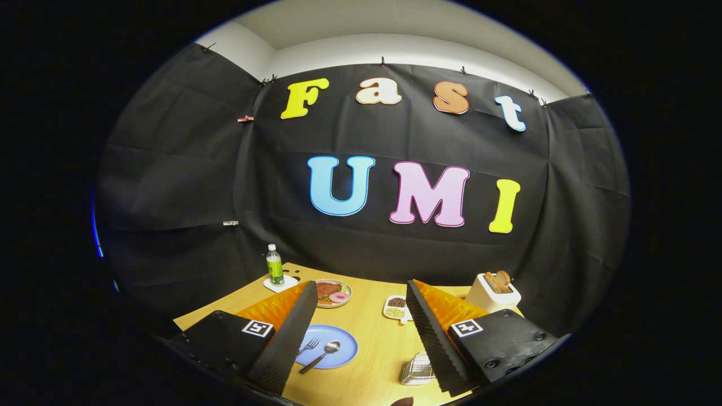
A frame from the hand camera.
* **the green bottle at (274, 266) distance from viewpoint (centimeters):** 65
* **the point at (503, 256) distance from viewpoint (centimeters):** 77
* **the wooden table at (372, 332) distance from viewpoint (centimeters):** 45
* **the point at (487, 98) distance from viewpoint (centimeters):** 69
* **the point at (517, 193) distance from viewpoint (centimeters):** 73
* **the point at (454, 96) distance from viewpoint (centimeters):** 74
